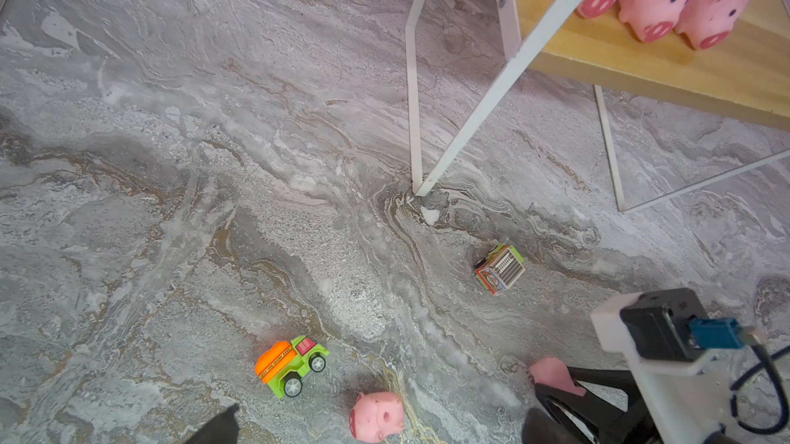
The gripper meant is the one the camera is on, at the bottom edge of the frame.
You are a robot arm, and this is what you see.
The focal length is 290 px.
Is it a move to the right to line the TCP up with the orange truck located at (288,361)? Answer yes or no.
No.
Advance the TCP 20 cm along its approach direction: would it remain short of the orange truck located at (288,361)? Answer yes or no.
No.
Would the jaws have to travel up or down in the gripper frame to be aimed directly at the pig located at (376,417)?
Down.
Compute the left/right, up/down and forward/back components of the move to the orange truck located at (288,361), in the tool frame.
Left by 6.8 cm, down by 7.5 cm, forward by 10.0 cm.
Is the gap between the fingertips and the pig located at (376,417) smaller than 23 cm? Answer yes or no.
Yes.
